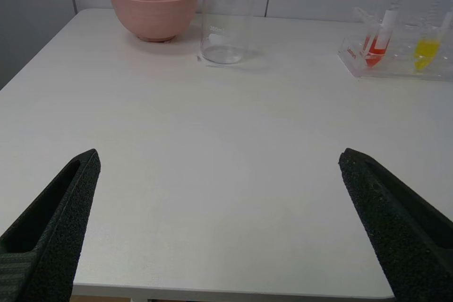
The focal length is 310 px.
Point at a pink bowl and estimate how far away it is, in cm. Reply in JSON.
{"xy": [157, 19], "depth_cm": 46.7}
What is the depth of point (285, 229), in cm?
25.4
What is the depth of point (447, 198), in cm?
28.5
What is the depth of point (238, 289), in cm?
21.7
